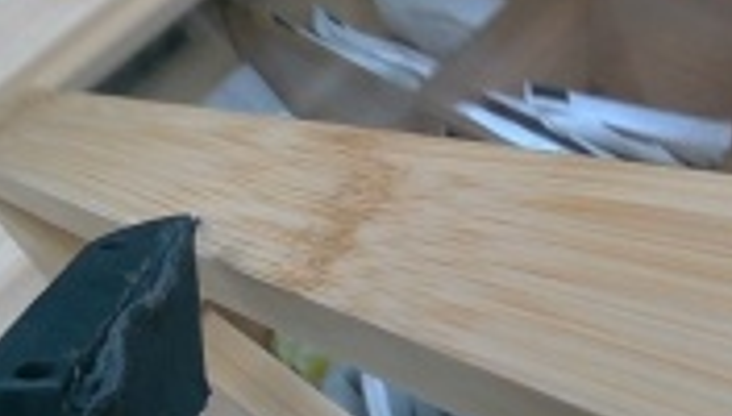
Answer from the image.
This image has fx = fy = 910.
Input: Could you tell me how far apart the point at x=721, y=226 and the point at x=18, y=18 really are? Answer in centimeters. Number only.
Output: 36.9
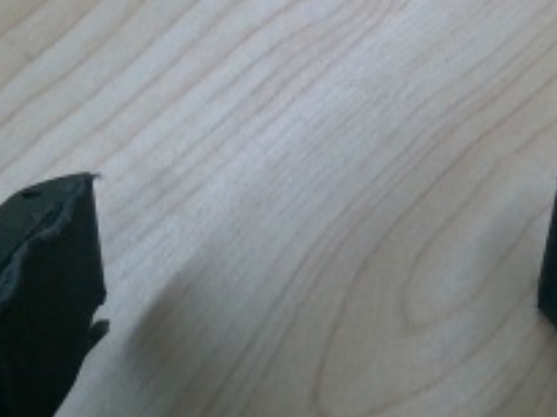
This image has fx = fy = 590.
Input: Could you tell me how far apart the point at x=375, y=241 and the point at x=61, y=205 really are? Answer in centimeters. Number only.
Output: 5.7
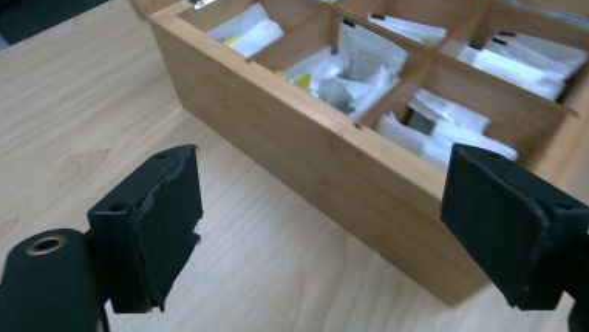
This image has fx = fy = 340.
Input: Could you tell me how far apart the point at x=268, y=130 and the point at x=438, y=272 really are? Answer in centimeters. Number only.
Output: 11.3
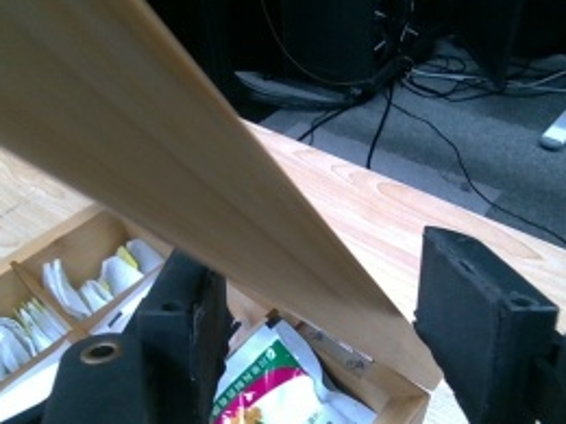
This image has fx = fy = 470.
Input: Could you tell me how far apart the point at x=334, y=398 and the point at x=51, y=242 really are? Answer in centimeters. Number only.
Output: 18.7
